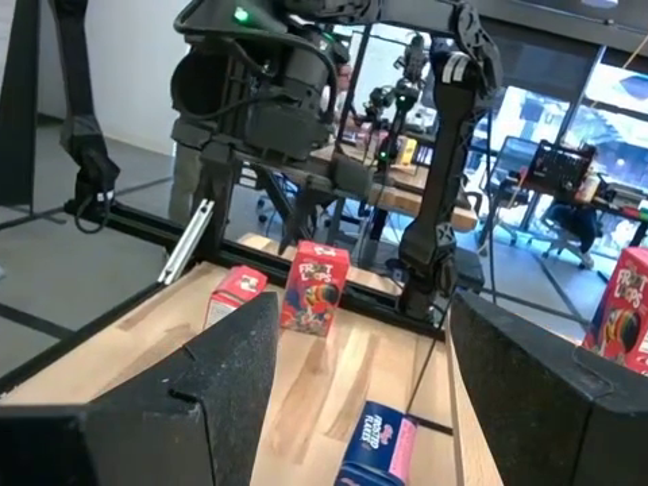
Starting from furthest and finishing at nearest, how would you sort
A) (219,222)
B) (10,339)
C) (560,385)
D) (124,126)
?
(124,126) → (10,339) → (219,222) → (560,385)

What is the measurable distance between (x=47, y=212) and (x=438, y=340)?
10.421 ft

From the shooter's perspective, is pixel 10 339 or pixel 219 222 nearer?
pixel 219 222

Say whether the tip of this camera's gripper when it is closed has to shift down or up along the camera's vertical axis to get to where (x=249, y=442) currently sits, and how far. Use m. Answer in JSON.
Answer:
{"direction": "down", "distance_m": 0.019}

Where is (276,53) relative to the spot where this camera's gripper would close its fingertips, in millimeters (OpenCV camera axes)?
(-55, -188, 288)

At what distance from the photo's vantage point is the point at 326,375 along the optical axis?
1.833 ft

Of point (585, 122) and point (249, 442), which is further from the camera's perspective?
point (585, 122)

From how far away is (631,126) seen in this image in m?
4.193

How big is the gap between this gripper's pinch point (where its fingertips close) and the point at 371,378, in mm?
496

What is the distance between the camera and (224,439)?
0.070 meters

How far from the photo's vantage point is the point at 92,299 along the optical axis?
2.240 meters

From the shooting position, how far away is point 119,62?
3.887 metres

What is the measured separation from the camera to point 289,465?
408mm

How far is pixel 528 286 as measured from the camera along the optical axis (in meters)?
3.592

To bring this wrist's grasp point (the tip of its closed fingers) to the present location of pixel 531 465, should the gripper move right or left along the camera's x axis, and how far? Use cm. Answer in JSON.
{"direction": "right", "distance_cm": 2.2}

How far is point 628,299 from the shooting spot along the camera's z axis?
34.9 centimetres

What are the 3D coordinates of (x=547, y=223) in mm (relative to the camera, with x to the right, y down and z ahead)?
(2128, -187, 4179)

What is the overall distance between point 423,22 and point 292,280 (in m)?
0.364

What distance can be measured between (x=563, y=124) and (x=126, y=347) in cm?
480.8

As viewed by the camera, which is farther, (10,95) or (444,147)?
(10,95)

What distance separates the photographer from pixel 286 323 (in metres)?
0.653

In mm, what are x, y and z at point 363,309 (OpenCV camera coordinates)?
(66, 111, 742)

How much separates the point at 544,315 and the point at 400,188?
1953 millimetres

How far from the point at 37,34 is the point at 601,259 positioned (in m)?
4.864

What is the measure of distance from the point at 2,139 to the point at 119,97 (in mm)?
1415

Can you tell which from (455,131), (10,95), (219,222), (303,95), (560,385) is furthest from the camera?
(10,95)

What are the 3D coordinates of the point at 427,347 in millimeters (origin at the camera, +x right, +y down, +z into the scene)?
(159, 161, 681)
